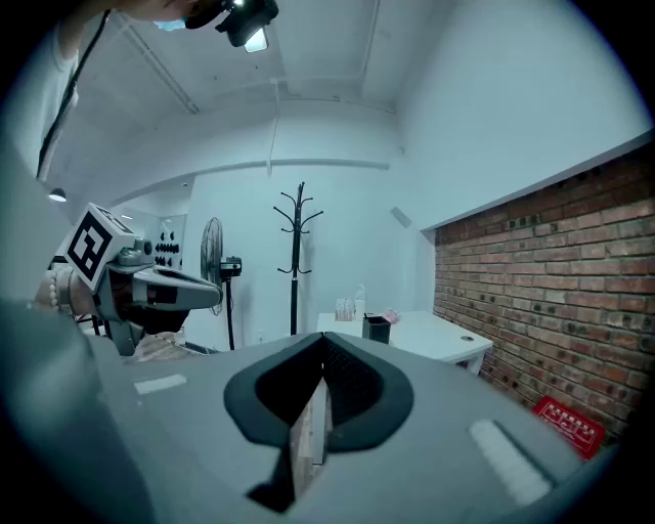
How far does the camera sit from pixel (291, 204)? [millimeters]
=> 1393 millimeters
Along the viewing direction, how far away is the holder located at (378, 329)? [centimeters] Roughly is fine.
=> 54 centimeters
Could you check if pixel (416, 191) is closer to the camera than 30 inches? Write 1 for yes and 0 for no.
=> 0
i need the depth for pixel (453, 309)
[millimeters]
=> 905 millimeters
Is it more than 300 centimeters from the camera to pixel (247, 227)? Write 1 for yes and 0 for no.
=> 0
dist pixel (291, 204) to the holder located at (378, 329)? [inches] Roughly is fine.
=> 50 inches
